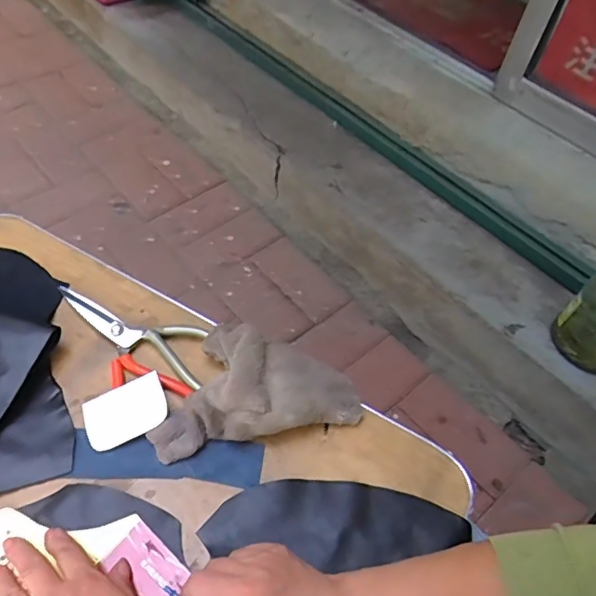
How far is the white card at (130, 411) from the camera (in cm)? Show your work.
Edge pixels: (85, 431), (165, 394)
Actual span ≈ 7.8 cm
Apparent span = √((165 − 85)² + (431 − 394)²) = 88 px
Focal length ≈ 510 px
Distance = focal length × actual span ÷ apparent span = 510 × 7.8 ÷ 88 = 45.2 cm
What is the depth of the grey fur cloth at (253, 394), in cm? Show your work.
Edge pixels: (146, 436), (357, 392)
Actual span ≈ 19.2 cm
Apparent span = √((357 − 146)² + (436 − 392)²) = 216 px
Distance = focal length × actual span ÷ apparent span = 510 × 19.2 ÷ 216 = 45.3 cm
